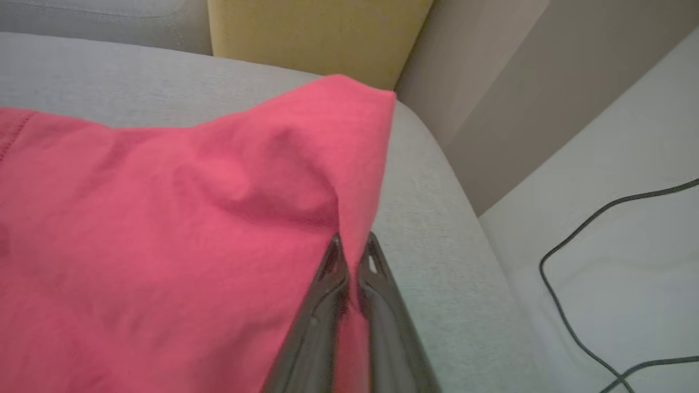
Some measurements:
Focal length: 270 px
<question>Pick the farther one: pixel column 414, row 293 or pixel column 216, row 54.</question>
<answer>Pixel column 216, row 54.</answer>
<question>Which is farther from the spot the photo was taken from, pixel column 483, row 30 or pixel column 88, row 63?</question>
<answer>Pixel column 483, row 30.</answer>
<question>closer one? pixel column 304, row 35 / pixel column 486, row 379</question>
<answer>Pixel column 486, row 379.</answer>
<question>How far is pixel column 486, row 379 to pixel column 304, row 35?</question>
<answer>43.6cm.</answer>
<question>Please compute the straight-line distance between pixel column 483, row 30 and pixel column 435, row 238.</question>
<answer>27.1cm.</answer>
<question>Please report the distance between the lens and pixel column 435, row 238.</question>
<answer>24.1cm.</answer>
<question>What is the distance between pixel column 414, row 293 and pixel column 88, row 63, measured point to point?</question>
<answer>35.6cm.</answer>
